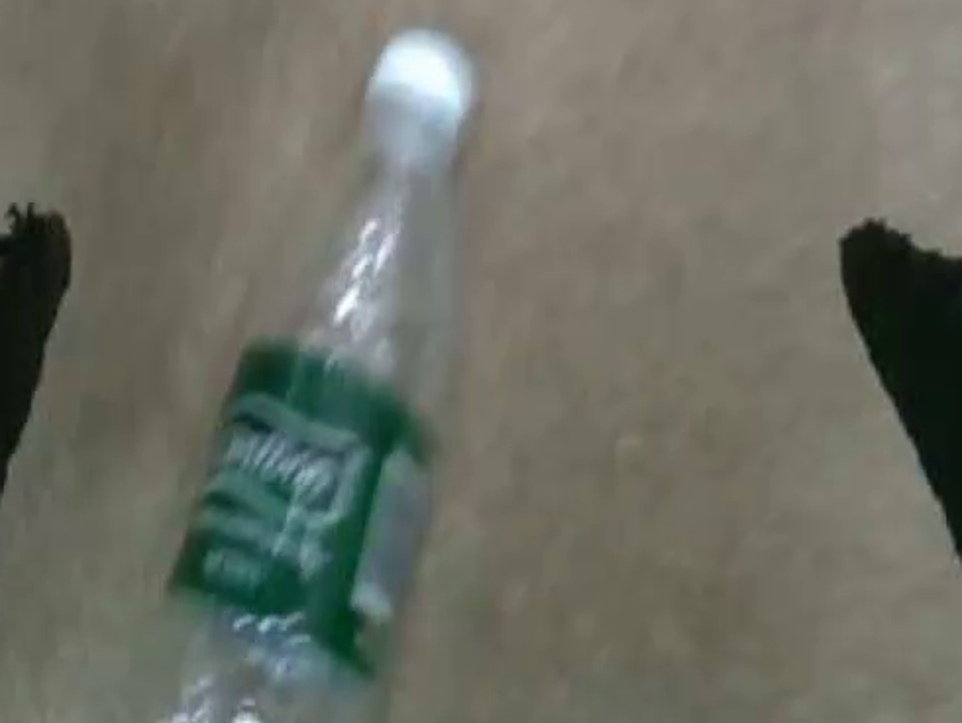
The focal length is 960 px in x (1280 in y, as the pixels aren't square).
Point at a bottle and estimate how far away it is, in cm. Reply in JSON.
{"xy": [293, 570], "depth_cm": 23.1}
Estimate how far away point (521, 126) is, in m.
0.330
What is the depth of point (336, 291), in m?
0.267
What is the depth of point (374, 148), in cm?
29.4
